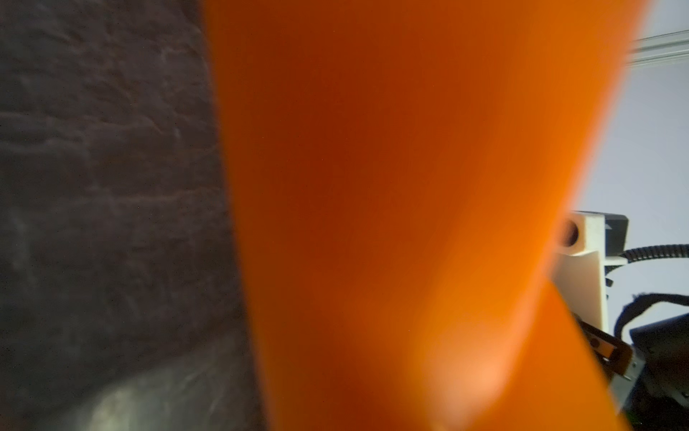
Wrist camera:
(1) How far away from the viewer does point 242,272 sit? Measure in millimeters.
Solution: It's roughly 108 millimeters from the lens.
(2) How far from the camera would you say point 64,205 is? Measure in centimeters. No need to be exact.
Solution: 7 centimeters from the camera.
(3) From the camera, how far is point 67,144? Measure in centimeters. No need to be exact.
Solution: Around 6 centimeters.
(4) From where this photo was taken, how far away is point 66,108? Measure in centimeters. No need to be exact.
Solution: Depth: 6 centimeters.
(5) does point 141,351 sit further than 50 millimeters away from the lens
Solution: yes
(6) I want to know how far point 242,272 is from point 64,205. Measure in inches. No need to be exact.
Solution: Approximately 2 inches.
